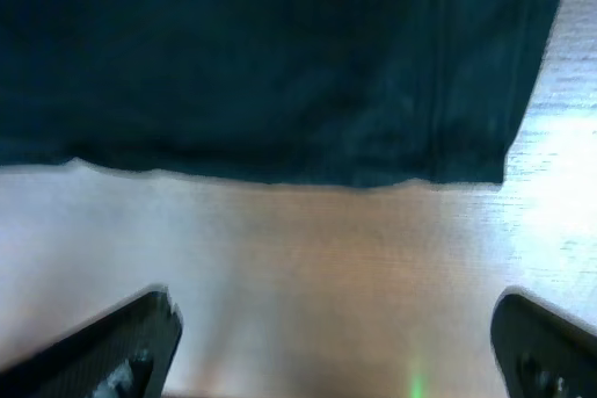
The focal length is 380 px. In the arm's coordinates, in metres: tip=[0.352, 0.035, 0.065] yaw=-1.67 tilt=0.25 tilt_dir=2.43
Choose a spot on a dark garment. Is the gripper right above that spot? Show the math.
Dark garment: at (356, 93)
Where the gripper would land: (361, 182)
Gap right in the picture: about -0.003 m
Gap up in the picture: about 0.039 m
Picture right, in the arm's axes = (cos(yaw), sin(yaw)) = (cos(-1.67), sin(-1.67)) = (-0.099, -0.995)
Picture up, in the arm's axes = (-sin(yaw), cos(yaw)) = (0.995, -0.099)
Move = gap right * picture right + gap up * picture up = -0.003 * (-0.099, -0.995) + 0.039 * (0.995, -0.099) = (0.039, -0.001) m
New position = tip + move = (0.352, 0.035) + (0.039, -0.001) = (0.391, 0.034) m
Distance to move = sqrt(0.039^2 + (-0.001)^2) = 0.039 m
Lined up (within 0.02 m)? 0.039 >= 0.02, so no
